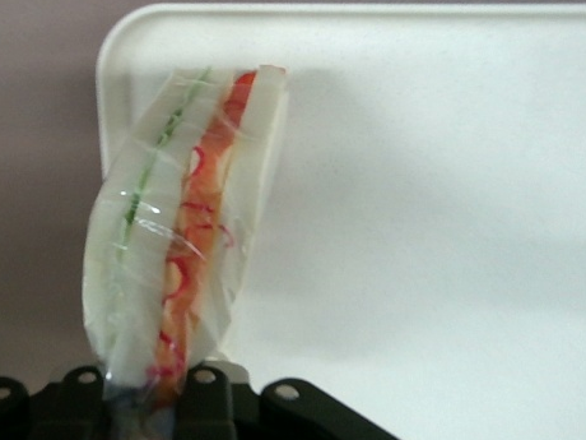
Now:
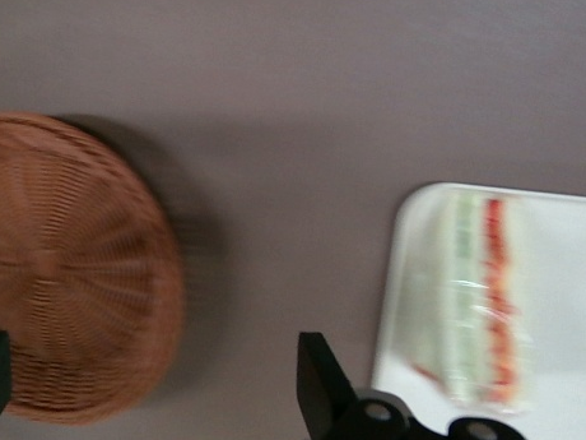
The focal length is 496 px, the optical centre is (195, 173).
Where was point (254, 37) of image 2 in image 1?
out of view
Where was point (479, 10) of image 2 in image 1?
out of view
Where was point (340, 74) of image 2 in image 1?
out of view
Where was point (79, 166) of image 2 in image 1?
out of view
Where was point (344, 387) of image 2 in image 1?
on the gripper
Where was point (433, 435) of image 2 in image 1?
on the gripper
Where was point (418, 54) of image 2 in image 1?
out of view
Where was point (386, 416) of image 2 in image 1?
on the gripper
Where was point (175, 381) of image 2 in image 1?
out of view
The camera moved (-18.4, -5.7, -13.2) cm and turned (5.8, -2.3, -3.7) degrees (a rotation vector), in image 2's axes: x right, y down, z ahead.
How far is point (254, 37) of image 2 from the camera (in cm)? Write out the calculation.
In image 1: out of view, so can't triangulate
Depth by eye ≈ 38.9 cm
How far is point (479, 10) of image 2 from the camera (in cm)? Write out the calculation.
In image 1: out of view, so can't triangulate
Depth by eye ≈ 33.8 cm
